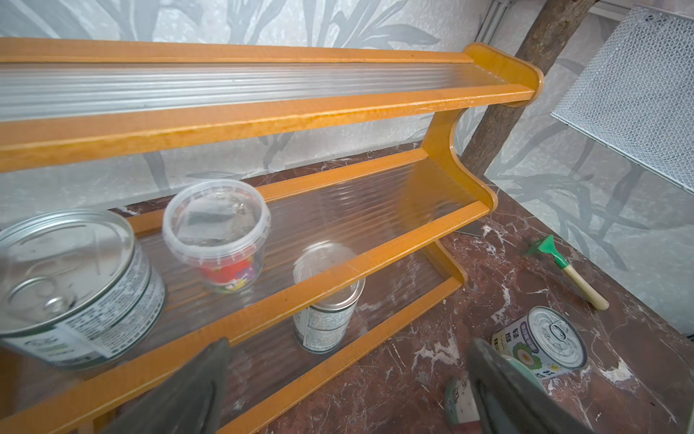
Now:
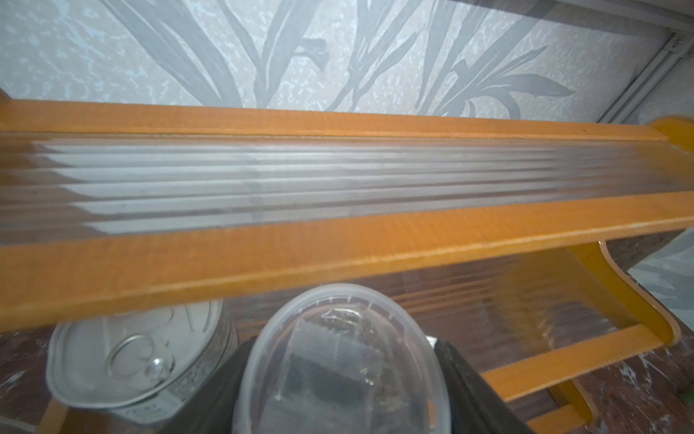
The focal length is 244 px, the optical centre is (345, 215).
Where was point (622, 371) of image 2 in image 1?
[488, 249]
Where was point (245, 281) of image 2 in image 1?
[97, 143]
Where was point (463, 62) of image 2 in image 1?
[341, 13]
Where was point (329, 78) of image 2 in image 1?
[208, 33]
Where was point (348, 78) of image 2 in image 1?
[230, 32]
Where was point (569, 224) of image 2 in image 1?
[368, 104]
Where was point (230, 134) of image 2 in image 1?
[76, 62]
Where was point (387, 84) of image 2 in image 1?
[273, 38]
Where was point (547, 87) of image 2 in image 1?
[418, 36]
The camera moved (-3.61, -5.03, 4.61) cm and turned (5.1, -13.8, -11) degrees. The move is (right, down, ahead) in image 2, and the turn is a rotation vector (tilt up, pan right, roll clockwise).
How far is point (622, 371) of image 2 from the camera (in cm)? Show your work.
Match in image 1: (488, 249)
Lens distortion: small, but non-square pixels can throw off triangulation
Depth: about 37.8 cm
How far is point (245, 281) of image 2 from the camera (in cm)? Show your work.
Match in image 1: (97, 143)
Lens distortion: small
Corrected for the turn = (97, 143) rotated by (-5.1, 13.8, 11) degrees = (210, 144)
Shift in y = 144 - 281 = -137 px
Pixels from centre = 144 - 215 = -71 px
Depth = (focal length * move down - pixels from centre * move ahead) / shift = (244 * (-5.03) - (-71) * 4.61) / (-137) = (-1227.32 - (-327.31)) / (-137) = -900.01 / (-137) = 6.6 cm
